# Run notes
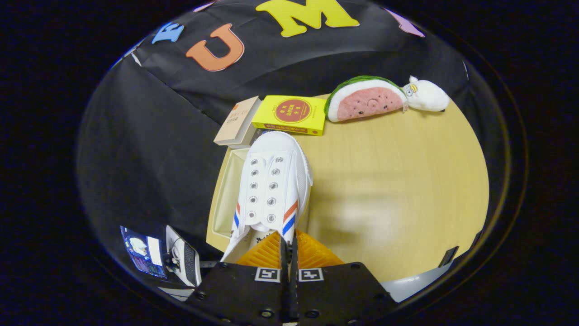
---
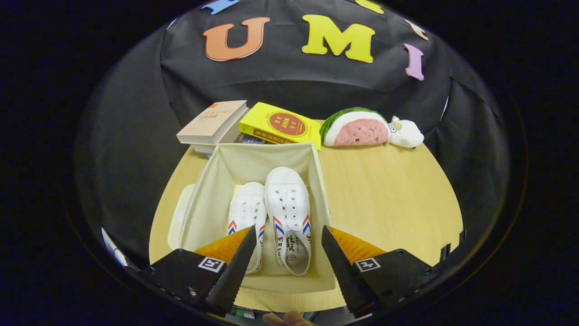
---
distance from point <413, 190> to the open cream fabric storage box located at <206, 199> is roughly 57.7 cm
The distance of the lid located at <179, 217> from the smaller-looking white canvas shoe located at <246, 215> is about 22.4 cm.
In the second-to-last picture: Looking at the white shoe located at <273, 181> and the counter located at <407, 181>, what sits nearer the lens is the white shoe.
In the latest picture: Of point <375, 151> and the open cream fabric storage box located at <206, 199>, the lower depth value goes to the open cream fabric storage box located at <206, 199>.
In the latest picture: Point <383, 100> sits 58.2 cm from the camera.
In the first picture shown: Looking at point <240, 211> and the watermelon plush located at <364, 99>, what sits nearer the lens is point <240, 211>.
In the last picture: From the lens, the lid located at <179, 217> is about 28.2 cm away.
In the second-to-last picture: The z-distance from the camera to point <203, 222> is 88.0 cm.
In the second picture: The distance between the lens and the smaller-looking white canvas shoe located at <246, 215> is 26.5 cm.
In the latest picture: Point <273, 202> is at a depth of 22.6 cm.
